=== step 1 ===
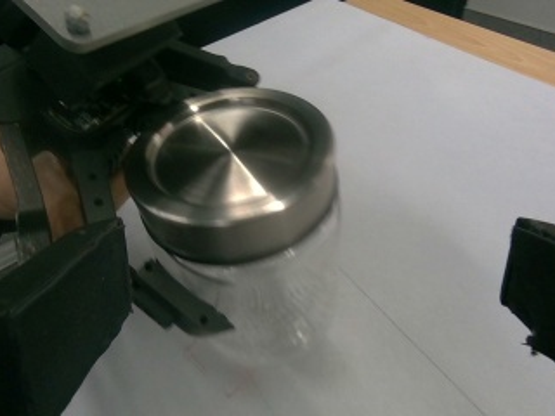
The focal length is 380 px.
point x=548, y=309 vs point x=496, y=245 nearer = point x=548, y=309
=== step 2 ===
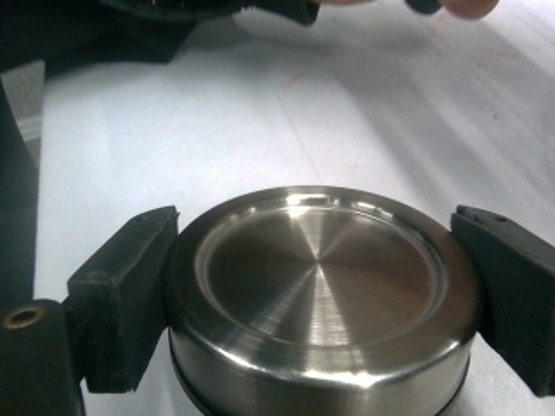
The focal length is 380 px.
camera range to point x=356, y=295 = 0.07 m
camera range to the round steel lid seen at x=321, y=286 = 0.08 m
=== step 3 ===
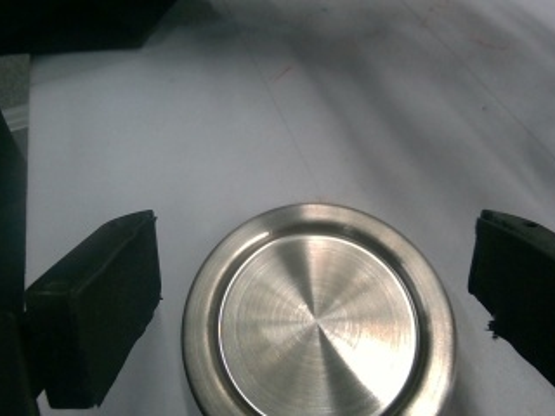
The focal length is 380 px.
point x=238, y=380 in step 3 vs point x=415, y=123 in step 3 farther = point x=415, y=123 in step 3
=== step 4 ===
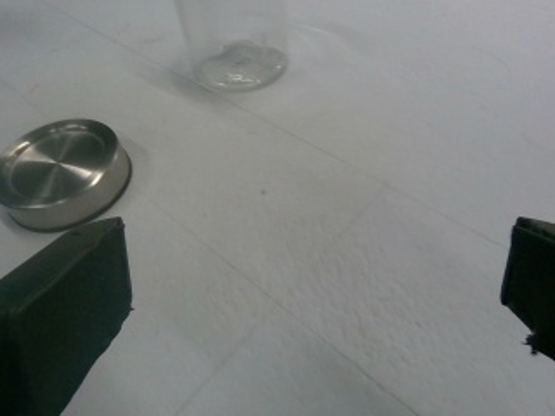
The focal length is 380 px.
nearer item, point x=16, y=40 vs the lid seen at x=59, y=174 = the lid seen at x=59, y=174
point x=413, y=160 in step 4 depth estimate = 0.22 m
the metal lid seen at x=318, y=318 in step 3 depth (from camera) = 0.10 m
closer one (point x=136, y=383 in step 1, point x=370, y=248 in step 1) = point x=136, y=383 in step 1
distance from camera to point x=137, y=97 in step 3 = 0.17 m
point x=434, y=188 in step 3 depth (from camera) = 0.14 m
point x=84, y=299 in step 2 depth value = 0.06 m
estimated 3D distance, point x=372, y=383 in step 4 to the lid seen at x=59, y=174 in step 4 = 0.19 m
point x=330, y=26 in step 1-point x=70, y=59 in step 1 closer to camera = point x=70, y=59 in step 1
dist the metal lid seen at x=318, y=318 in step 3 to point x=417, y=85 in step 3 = 0.12 m
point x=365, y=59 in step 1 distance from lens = 0.45 m
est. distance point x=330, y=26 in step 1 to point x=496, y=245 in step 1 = 0.37 m
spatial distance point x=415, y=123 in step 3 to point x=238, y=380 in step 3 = 0.12 m
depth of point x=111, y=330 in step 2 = 0.06 m
